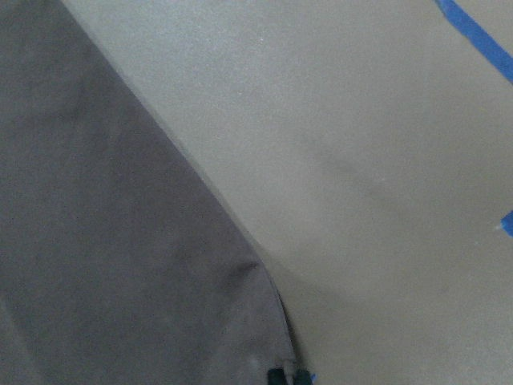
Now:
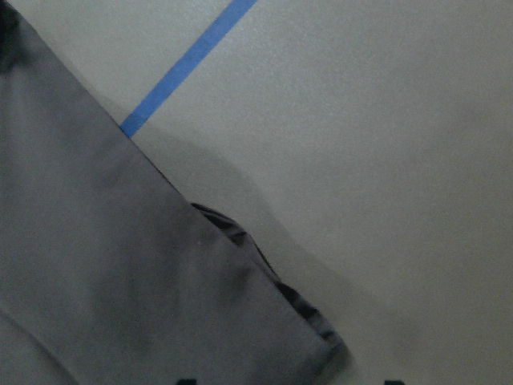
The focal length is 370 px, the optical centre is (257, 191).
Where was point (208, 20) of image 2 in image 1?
out of view
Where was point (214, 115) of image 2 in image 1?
out of view
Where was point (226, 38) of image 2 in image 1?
out of view
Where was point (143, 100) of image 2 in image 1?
out of view
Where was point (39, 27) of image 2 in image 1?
out of view
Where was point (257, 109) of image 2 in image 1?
out of view
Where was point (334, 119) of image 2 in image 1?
out of view
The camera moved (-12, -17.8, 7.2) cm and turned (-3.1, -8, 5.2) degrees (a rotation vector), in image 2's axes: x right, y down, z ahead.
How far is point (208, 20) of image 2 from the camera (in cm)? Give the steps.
Match in image 1: out of view, so can't triangulate
Estimated depth ≈ 19.2 cm
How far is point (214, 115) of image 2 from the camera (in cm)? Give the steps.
Match in image 1: out of view, so can't triangulate
Estimated depth ≈ 18.6 cm
